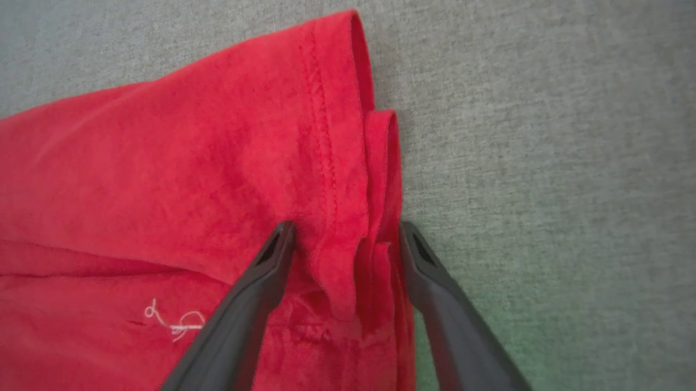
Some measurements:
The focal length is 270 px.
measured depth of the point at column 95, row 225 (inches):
5
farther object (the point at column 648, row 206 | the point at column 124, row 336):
point at column 124, row 336
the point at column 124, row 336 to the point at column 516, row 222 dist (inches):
6
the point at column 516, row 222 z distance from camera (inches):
4
